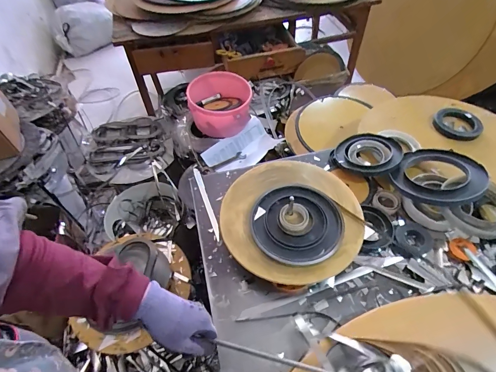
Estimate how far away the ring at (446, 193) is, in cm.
67.0
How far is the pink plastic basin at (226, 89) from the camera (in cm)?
105.0
